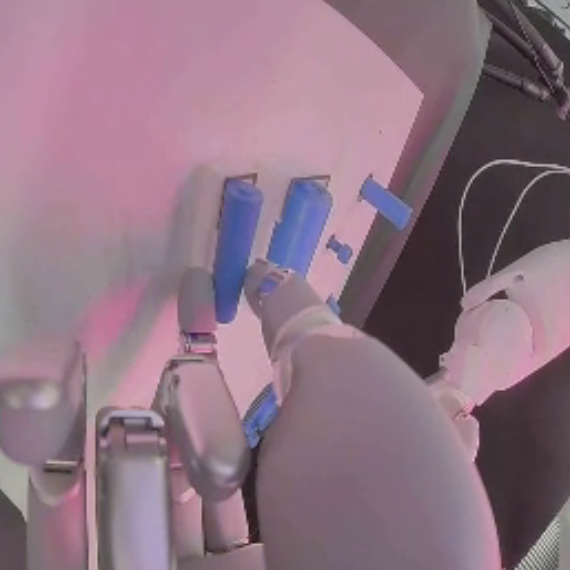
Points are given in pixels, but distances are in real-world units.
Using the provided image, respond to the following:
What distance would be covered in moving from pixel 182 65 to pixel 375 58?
0.148m

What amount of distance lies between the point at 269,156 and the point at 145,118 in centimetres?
6.9

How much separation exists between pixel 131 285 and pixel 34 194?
5.0cm

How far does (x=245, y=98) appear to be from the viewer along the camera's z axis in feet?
0.381

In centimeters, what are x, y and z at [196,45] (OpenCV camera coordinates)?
(-2.6, -6.5, 8.8)

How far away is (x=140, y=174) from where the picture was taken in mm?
93

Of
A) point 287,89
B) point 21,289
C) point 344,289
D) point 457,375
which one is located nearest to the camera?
point 21,289

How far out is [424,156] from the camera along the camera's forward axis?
1.441 feet

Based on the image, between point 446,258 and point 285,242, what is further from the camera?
point 446,258

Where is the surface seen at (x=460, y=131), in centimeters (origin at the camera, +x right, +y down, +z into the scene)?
(40.1, -29.8, 62.3)

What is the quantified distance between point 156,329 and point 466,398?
35.7cm

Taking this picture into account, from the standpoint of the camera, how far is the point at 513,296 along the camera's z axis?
319 millimetres

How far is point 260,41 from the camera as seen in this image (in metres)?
0.108

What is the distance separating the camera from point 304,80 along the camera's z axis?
0.140 m

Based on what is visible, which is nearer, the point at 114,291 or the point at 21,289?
the point at 21,289

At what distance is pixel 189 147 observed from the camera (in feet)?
0.345

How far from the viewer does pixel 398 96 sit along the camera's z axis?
24.3cm

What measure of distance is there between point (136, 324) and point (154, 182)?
2.01 inches

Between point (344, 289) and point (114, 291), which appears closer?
point (114, 291)

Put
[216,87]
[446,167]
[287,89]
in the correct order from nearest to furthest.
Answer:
[216,87], [287,89], [446,167]

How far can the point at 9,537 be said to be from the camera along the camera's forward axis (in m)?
0.092

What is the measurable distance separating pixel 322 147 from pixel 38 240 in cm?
15.5

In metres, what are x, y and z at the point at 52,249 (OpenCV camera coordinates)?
(-0.070, -0.012, 0.075)
